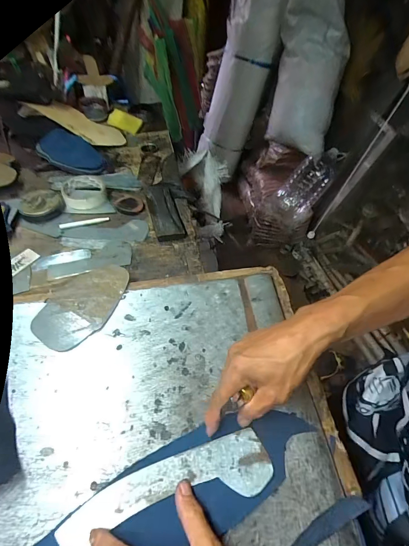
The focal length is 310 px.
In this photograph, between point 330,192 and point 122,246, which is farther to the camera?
point 330,192

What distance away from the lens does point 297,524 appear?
30.0cm

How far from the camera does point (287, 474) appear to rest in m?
0.326

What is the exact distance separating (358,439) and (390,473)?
3.08 inches

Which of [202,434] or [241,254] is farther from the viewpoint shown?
[241,254]

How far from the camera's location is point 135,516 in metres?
0.298

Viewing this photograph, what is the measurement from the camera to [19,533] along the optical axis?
289mm

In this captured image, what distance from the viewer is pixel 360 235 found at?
164.7 centimetres

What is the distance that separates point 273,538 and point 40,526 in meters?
0.223

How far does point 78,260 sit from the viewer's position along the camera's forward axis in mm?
527

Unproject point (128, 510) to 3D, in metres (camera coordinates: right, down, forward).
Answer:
(-0.074, 0.233, 0.302)

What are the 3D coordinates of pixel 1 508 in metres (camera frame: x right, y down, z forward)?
(-0.198, 0.230, 0.300)

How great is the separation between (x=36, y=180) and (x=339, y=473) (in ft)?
2.477

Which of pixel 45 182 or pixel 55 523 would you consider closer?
pixel 55 523

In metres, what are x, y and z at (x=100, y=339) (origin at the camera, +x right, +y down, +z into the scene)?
(-0.140, 0.089, 0.412)

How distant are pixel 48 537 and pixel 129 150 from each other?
0.763m

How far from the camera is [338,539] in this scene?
0.294 meters

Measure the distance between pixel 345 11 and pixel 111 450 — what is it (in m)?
1.936

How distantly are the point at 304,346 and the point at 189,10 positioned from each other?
130.4cm

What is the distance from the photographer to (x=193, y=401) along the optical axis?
36.8cm

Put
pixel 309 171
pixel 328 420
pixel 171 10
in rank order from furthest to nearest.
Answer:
pixel 309 171 > pixel 171 10 > pixel 328 420

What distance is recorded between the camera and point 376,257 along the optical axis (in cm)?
159.3

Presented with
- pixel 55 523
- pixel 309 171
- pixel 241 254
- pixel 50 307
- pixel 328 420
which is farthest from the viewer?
pixel 241 254
